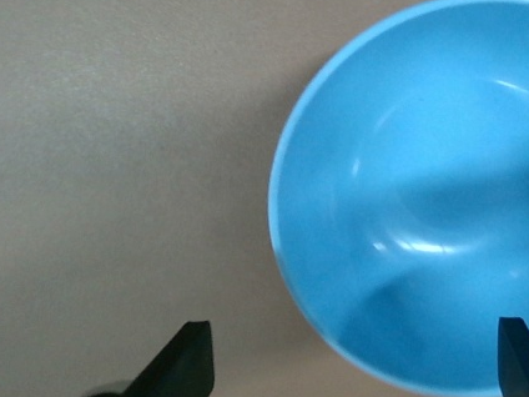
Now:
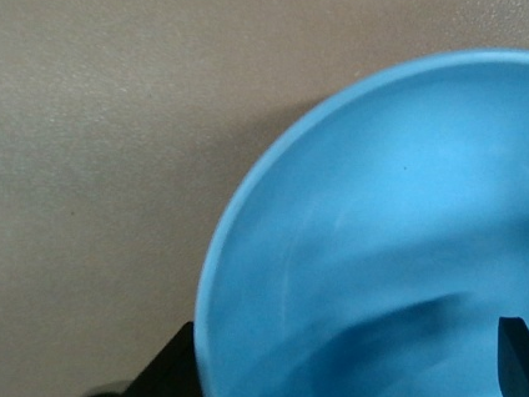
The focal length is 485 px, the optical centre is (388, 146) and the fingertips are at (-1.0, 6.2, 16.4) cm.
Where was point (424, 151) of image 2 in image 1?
[436, 84]
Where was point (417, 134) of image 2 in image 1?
[428, 72]
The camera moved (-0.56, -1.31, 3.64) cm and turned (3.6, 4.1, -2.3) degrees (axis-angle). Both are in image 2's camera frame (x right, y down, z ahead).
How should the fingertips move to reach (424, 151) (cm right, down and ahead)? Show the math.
Match in image 1: (436, 84)
Lens distortion: small
Without the rotation = (436, 84) rotated by (-3.6, -4.1, 2.3) degrees = (403, 116)
Shift in y = 116 - 151 = -35 px
Pixels from centre = 116 - 146 = -30 px
Depth = (focal length · move down - pixels from centre · move ahead) / shift = (485 · (-1.31) - (-30) · 3.64) / (-35) = (-635.35 - (-109.2)) / (-35) = -526.15 / (-35) = 15.0 cm
Right of the camera = (x - centre x) · depth / focal length = (424 - 388) · 15.0 / 485 = 1.1 cm
Down from the camera = (y - centre y) · depth / focal length = (151 - 146) · 15.0 / 485 = 0.2 cm
Offset = (right, down, depth) - fingertips = (1.1, 0.2, 15.0) - (-1.0, 6.2, 16.4) = (2.1, -6.0, -1.4) cm
Would closing now pinch that exact spot? no
